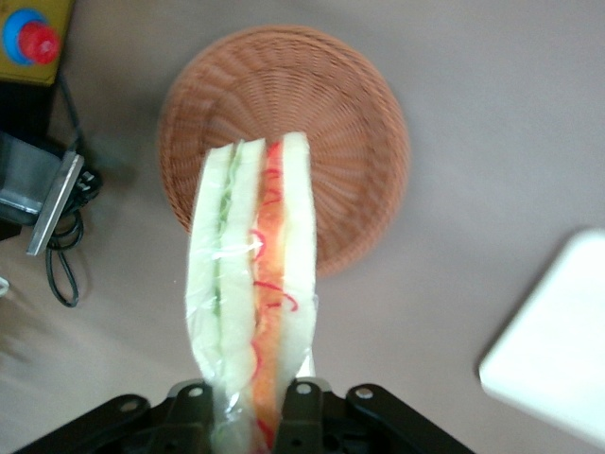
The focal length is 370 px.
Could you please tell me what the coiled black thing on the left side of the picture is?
A black cable
What is the direct line distance between the sandwich @ [256, 274] and the tray @ [558, 351]?
About 549 millimetres
Check which of the sandwich @ [256, 274] and the basket @ [322, 113] is farther from the camera.
The basket
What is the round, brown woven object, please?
It is a wicker basket.
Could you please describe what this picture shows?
A black gripper holds a plastic-wrapped sandwich over a pale surface, with a round woven basket, a white object and some equipment with a cable around it.
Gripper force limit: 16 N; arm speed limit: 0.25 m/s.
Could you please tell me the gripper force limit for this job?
16 N
